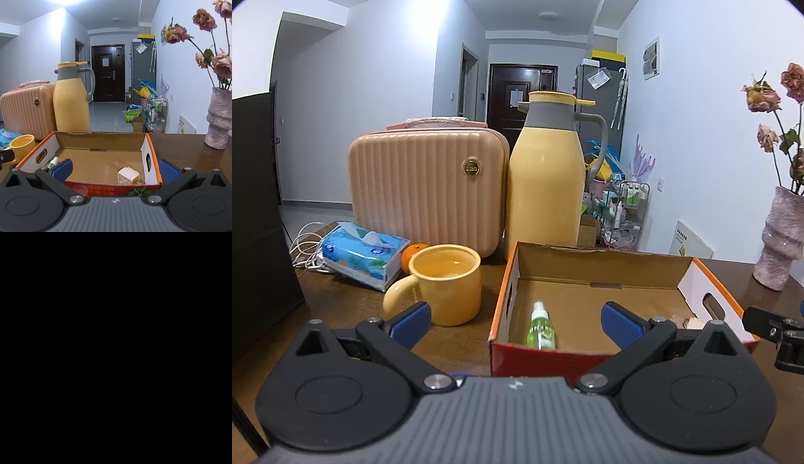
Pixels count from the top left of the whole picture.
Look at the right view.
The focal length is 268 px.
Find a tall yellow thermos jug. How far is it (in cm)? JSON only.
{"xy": [547, 179], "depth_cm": 41.8}
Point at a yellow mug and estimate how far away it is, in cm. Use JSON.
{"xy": [443, 286], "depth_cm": 30.5}
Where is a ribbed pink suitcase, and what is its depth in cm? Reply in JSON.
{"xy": [425, 186], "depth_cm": 43.1}
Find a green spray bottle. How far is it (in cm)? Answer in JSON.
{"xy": [541, 327], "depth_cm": 30.1}
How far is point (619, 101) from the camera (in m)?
2.51
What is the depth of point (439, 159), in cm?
41.1
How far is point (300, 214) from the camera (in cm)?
277.4
